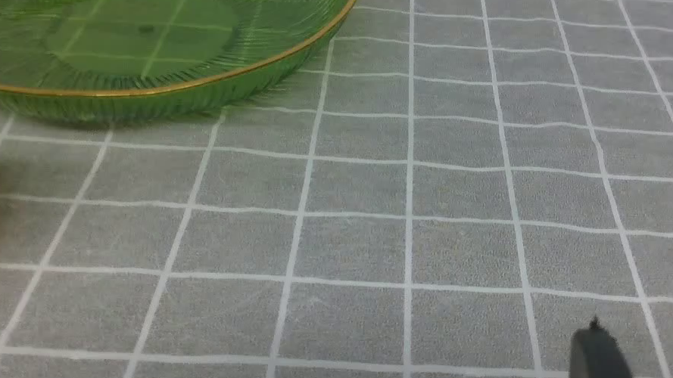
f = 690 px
the spot at pixel x=485, y=144/the spot at pixel x=496, y=345 farther from lens ... The spot at pixel x=485, y=144
the spot at pixel x=313, y=340 depth ... 25 centimetres
the spot at pixel x=429, y=23 to the spot at pixel x=485, y=144 straight line ... 13 centimetres
closer to camera (the spot at pixel x=63, y=212 vs the spot at pixel x=429, y=23) ... The spot at pixel x=63, y=212
